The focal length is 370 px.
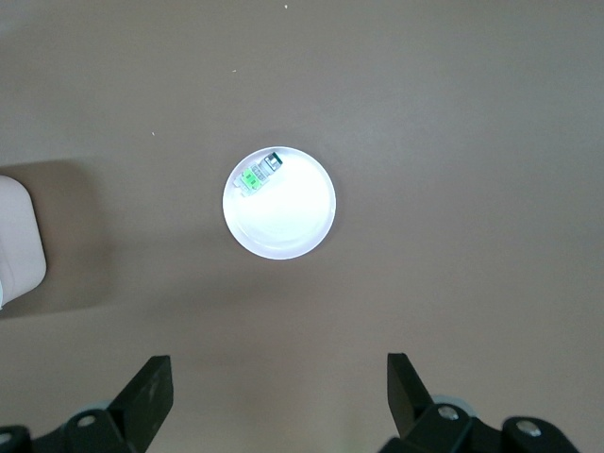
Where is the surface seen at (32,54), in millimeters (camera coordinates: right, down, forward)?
(-434, -278, 579)

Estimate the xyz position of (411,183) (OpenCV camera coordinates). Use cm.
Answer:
(17.8, -7.4, 60.8)

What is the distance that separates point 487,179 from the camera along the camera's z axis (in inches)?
23.89

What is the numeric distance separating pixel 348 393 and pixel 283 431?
0.464 feet

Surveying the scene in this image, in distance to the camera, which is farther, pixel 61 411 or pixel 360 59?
pixel 61 411

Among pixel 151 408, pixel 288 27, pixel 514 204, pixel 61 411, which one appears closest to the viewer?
pixel 151 408

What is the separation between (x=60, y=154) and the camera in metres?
0.600

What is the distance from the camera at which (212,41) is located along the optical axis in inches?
22.72

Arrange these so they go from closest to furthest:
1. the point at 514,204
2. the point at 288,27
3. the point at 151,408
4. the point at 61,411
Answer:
1. the point at 151,408
2. the point at 288,27
3. the point at 514,204
4. the point at 61,411

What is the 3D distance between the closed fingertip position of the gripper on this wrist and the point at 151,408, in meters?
0.056

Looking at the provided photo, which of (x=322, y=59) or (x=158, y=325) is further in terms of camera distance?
(x=158, y=325)

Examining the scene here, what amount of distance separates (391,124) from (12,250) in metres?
0.612

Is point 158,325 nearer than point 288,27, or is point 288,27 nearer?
point 288,27

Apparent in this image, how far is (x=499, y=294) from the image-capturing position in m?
0.634

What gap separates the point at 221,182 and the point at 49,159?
0.946 feet

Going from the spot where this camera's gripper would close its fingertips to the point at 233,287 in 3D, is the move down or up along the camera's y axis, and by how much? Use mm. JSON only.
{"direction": "down", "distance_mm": 43}

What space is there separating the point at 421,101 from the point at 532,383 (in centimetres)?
54.1

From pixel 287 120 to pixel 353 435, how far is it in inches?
22.67

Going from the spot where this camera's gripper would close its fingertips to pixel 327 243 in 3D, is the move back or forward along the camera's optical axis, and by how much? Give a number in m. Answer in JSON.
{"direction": "forward", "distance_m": 0.457}

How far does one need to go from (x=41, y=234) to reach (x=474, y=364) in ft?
2.596

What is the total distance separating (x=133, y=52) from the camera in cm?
57.9

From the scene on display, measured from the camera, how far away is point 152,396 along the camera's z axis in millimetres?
130

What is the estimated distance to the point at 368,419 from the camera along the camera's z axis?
0.665 metres

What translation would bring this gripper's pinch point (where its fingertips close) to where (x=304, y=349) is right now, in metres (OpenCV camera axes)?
(0.011, 0.156, 0.483)

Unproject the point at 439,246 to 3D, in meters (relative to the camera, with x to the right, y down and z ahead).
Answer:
(0.231, 0.032, 0.622)

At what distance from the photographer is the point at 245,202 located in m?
0.609

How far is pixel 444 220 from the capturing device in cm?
61.6
